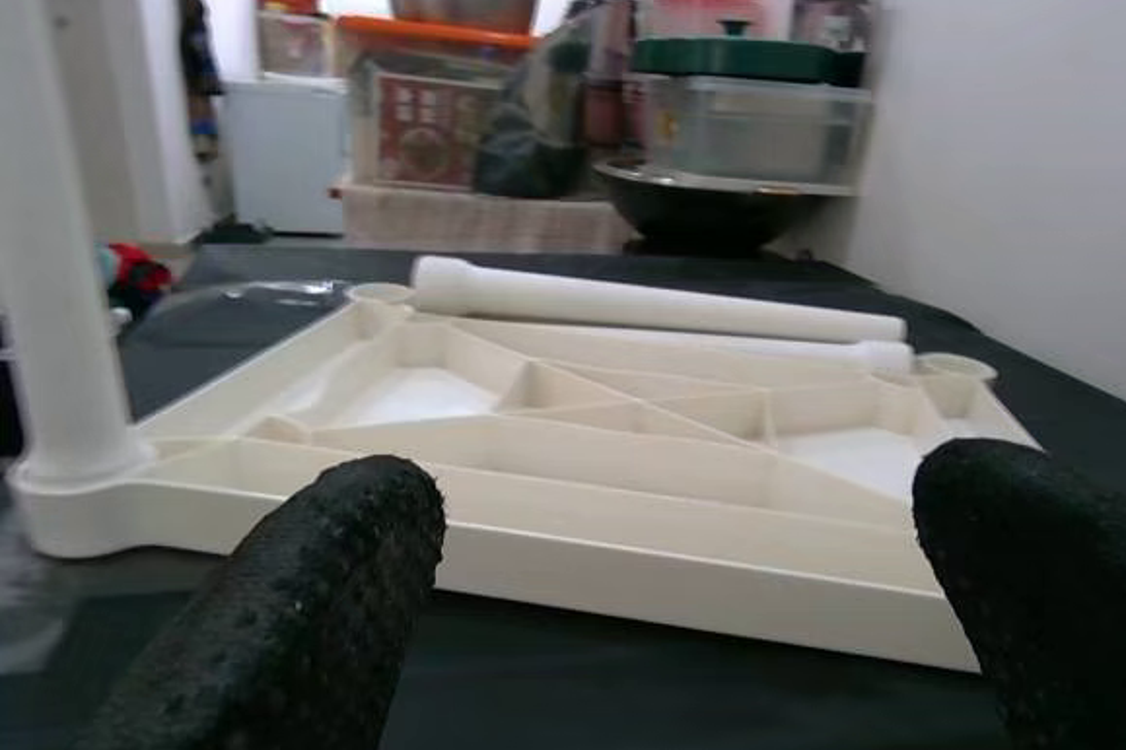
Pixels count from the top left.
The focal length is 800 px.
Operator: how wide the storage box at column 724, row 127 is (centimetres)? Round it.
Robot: Roughly 12cm
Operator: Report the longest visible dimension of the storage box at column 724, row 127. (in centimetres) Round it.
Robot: Roughly 31cm
